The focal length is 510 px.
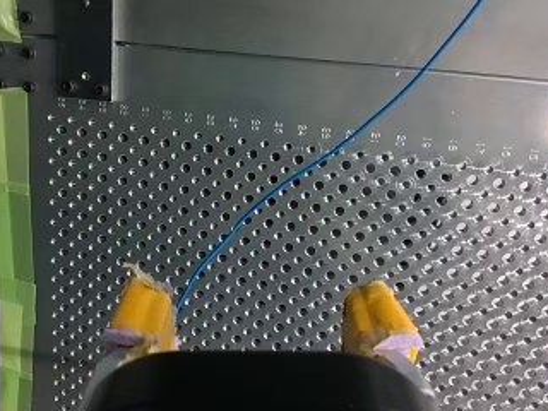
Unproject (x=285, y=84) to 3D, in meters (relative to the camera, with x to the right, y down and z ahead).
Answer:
(0.009, -0.099, 0.426)

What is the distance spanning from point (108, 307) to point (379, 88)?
1.076 feet

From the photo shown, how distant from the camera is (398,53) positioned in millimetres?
407

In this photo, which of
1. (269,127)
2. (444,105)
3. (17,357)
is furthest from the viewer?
(17,357)

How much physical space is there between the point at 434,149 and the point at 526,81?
3.17 inches

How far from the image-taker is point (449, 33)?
39.8 centimetres

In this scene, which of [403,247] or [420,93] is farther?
[403,247]

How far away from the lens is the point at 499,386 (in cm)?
46.0

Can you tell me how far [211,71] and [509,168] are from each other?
251 mm

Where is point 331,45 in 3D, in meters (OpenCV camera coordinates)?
(0.045, -0.126, 0.413)

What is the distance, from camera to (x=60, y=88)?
0.45 m

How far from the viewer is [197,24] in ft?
1.40

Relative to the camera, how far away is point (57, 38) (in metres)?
0.45

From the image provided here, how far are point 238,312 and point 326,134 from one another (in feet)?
0.61

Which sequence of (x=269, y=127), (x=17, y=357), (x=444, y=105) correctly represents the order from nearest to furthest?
1. (x=444, y=105)
2. (x=269, y=127)
3. (x=17, y=357)

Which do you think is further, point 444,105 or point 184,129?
point 184,129

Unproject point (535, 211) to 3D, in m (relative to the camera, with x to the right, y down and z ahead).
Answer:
(0.206, 0.005, 0.418)

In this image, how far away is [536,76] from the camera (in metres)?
0.40

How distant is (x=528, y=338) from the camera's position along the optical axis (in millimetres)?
447

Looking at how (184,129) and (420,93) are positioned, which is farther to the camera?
(184,129)

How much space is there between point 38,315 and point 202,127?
0.27 meters

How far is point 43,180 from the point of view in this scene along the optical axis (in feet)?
1.59

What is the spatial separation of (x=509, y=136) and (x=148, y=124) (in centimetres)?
29.6
